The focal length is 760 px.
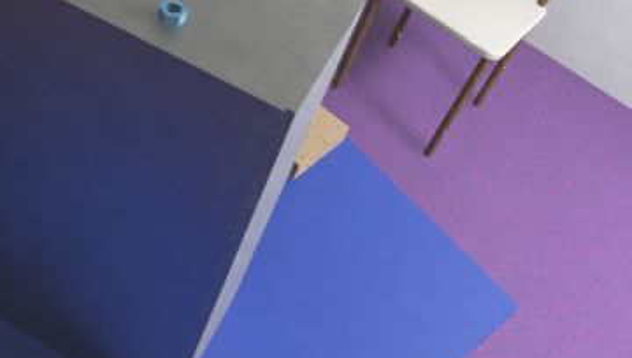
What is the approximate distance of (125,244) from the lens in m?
0.724

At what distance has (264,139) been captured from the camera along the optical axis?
1.872ft

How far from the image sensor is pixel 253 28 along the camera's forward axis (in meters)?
0.595

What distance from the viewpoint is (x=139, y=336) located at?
2.698 feet

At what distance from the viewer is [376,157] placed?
244.1 cm

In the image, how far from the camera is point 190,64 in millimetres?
547

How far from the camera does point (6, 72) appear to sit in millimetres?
625

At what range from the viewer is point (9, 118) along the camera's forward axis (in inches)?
26.10
